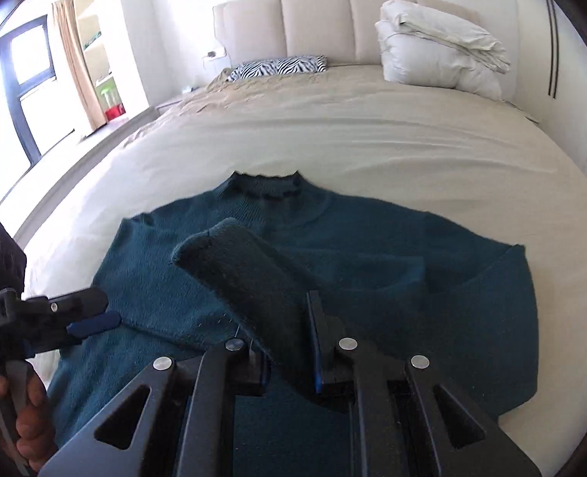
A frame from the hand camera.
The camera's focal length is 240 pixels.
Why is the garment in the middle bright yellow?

The garment is not yellow; it is dark blue.

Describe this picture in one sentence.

A dark blue sweater lies spread out on a pale bed, with black gripper parts in the foreground and folded white bedding at the back.

Compared with the bed at 335,144, is the single teal sweater at 373,236 farther from the camera? True or false?

false

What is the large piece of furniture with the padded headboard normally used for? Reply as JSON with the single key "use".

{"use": "sleeping or resting"}

How far does the camera sit from point 146,174?

about 442 mm

